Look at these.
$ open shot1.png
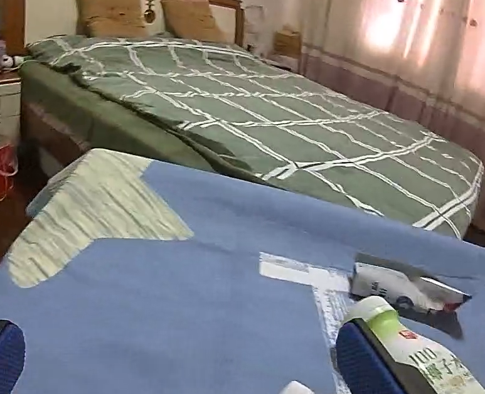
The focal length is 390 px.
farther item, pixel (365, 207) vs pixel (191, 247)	Pixel (365, 207).
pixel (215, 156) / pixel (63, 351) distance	88.8 cm.
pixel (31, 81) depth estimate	161.9 cm.
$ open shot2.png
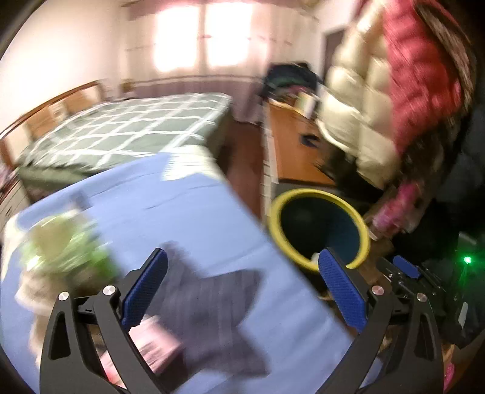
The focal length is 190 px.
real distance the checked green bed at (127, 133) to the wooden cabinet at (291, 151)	108.5 cm.
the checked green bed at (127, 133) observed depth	107.3 cm.
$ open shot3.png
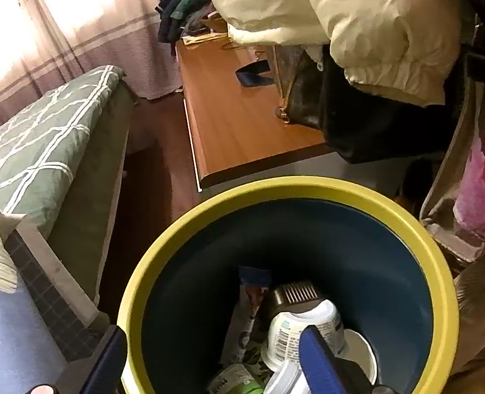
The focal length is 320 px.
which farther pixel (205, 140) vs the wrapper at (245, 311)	Pixel (205, 140).
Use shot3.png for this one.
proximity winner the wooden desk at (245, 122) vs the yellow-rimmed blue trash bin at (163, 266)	The yellow-rimmed blue trash bin.
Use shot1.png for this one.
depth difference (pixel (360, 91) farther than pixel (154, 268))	294.2 cm.
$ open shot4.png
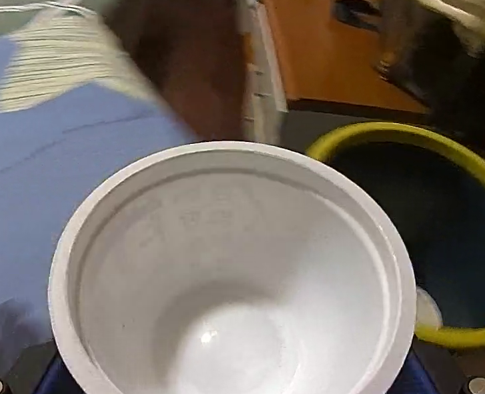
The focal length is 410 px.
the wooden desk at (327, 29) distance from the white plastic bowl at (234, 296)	89.6 cm.
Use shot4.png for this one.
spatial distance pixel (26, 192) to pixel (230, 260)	16.2 cm.
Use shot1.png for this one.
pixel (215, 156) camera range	106.0 cm.
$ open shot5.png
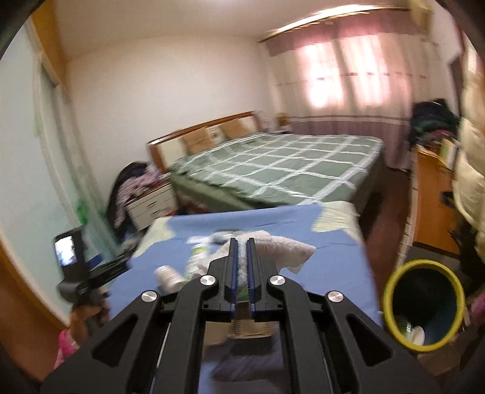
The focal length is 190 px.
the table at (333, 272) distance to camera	31.2 cm.
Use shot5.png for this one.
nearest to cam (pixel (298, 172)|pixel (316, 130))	Pixel (298, 172).
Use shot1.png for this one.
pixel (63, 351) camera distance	19.5 cm.
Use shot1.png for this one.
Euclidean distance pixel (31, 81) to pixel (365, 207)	160.1 cm.
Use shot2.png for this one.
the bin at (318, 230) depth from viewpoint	51.2 cm.
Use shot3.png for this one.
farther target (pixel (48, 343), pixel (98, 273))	Pixel (98, 273).
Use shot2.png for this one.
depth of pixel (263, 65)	230.0 cm.
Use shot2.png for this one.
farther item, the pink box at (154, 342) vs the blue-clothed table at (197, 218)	The blue-clothed table.
